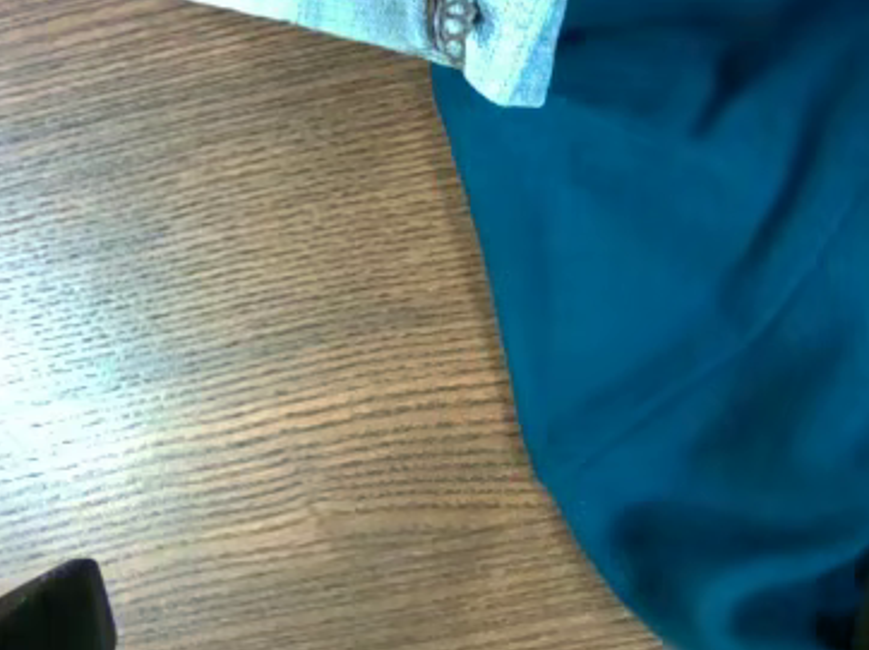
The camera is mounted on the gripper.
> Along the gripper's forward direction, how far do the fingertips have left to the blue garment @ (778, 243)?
It's 0.075 m.
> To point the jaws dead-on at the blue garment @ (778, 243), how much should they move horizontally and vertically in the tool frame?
Correction is 0.055 m to the right and 0.020 m up.
